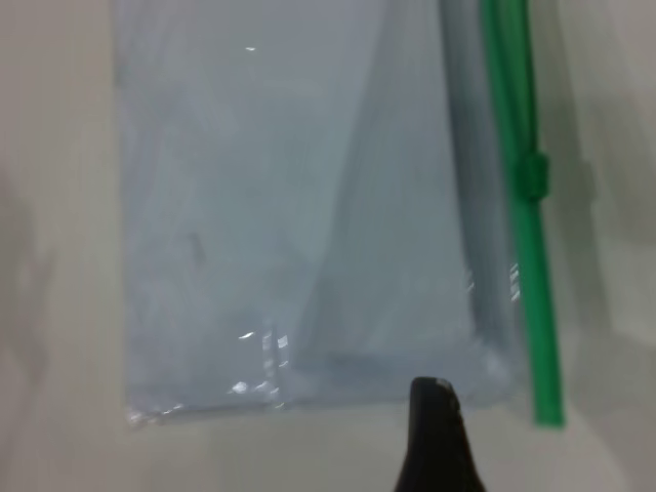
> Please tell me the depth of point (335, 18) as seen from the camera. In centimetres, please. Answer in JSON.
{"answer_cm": 24}
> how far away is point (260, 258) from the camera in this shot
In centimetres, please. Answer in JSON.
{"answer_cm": 26}
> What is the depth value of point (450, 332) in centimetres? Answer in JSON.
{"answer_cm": 21}
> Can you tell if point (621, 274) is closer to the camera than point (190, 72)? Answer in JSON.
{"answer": true}
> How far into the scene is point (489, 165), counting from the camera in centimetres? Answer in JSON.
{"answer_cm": 20}
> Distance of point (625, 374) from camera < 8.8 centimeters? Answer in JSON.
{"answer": false}
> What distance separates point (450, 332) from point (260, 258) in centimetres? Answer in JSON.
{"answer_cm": 9}
